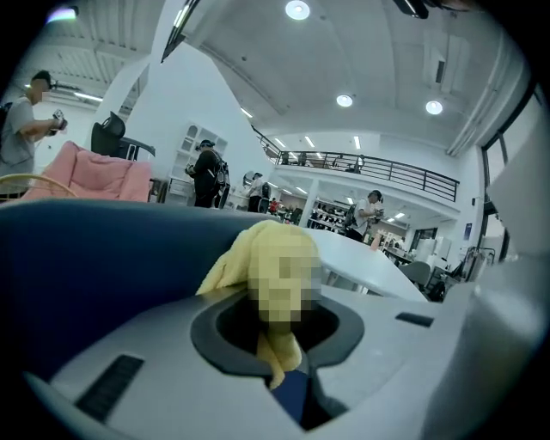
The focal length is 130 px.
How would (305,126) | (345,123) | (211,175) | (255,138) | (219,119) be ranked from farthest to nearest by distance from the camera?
(305,126) → (345,123) → (255,138) → (219,119) → (211,175)

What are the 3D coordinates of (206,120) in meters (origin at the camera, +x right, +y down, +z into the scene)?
(-1.364, -1.984, 2.094)

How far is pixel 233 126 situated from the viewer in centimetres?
262.6

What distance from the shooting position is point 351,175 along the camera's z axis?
418.1cm

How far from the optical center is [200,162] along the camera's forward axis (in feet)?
5.246

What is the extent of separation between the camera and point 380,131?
3611mm

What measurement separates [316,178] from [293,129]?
3.174m

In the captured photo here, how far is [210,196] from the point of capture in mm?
1856

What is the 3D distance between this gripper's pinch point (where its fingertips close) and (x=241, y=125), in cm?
367.9

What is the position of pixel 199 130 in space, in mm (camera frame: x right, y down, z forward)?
(-1438, -1714, 2034)

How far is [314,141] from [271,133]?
2552mm

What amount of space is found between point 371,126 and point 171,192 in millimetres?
6648

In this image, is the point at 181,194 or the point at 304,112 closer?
the point at 181,194

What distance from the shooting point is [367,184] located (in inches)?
153.05

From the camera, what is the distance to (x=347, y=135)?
17.066 feet

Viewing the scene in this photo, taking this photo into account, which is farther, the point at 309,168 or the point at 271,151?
the point at 271,151

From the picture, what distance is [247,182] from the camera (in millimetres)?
3634

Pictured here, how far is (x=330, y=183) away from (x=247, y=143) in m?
3.480

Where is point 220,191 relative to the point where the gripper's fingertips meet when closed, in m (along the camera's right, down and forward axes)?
(-0.843, -0.476, 1.813)

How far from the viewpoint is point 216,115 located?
221.6 centimetres

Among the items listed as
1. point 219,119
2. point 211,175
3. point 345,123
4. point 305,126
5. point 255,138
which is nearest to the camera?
point 211,175

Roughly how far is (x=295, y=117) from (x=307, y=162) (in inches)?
98.52

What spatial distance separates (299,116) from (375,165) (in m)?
4.249

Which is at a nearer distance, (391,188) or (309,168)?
(391,188)

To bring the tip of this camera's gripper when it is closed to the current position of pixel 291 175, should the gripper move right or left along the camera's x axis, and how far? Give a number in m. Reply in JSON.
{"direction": "right", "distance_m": 0.818}

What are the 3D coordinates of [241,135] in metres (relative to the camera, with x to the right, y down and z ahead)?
(-0.821, -2.080, 2.879)
